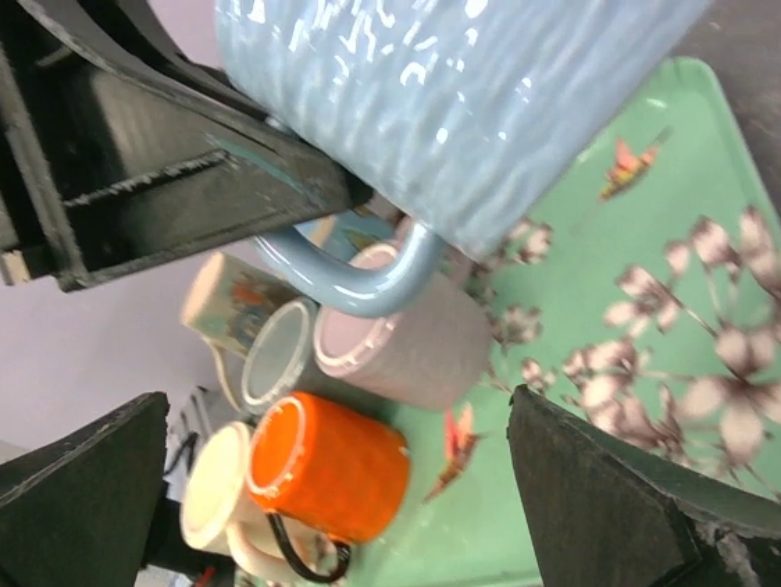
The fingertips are 20 cm off the table.
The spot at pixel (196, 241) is 24 cm above the table.
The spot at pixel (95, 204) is 27 cm above the table.
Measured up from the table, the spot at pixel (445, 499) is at 0 cm.
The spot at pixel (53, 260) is 27 cm above the table.
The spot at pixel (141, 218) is 25 cm above the table.
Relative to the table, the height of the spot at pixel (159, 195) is 25 cm.
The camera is 28 cm above the table.
